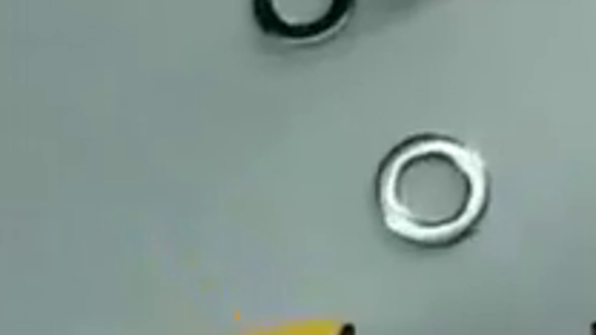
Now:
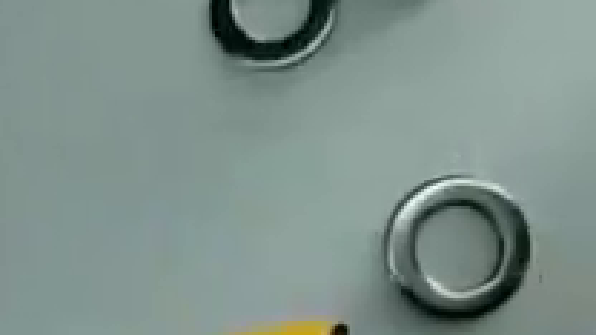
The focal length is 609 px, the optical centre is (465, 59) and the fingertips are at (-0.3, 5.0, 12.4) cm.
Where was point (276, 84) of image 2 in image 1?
[304, 60]
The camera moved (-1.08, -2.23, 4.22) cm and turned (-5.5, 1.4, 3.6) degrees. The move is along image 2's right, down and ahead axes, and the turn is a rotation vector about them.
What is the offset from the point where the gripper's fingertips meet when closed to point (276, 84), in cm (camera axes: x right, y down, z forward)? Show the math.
Match in image 1: (304, 60)
Lens distortion: small
With the camera's turn undone = (304, 60) rotated by (5.5, -1.4, -3.6) degrees = (286, 12)
Shift in y = 12 - 84 = -72 px
Pixels from centre = 12 - 59 = -47 px
Depth = (focal length * move down - pixels from centre * move ahead) / shift = (609 * (-2.23) - (-47) * 4.22) / (-72) = (-1358.07 - (-198.34)) / (-72) = -1159.73 / (-72) = 16.1 cm
Right of the camera ~ -5.2 cm
Down from the camera ~ 0.7 cm
From the fingertips = (right, down, depth) - fingertips = (-5.2, 0.7, 16.1) - (-0.3, 5.0, 12.4) = (-4.9, -4.3, 3.7) cm
Would the fingertips close on that exact spot? no
